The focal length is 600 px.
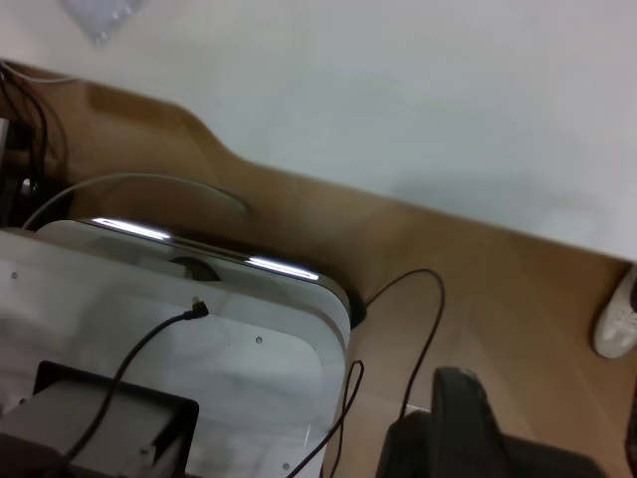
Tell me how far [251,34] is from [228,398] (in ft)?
1.267

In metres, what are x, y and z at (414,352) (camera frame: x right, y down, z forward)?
(0.193, 0.206, 1.155)

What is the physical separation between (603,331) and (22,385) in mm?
951

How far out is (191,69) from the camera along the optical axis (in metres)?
0.415

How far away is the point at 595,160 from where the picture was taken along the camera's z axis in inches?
15.69

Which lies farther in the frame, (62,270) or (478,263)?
(478,263)

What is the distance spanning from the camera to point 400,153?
1.346ft

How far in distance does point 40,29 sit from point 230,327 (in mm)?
331

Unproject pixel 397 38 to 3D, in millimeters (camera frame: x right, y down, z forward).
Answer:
(55, -135, 399)

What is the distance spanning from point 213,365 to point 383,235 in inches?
21.91

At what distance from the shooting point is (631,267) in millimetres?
1093

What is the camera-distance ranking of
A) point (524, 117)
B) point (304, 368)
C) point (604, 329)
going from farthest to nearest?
point (604, 329) → point (304, 368) → point (524, 117)

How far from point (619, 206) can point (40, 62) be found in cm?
40.3

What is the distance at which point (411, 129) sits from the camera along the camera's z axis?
407 mm

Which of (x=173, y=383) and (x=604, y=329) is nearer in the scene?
(x=173, y=383)

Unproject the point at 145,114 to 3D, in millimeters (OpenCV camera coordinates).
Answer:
(-307, -239, 1118)

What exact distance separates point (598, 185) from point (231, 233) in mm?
817

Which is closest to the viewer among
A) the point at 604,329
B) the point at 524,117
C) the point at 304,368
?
the point at 524,117

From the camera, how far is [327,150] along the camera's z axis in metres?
0.415

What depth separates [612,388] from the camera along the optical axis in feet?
3.730

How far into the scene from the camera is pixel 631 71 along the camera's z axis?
388 millimetres

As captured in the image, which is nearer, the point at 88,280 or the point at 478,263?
the point at 88,280

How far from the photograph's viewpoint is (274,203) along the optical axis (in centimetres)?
112.7
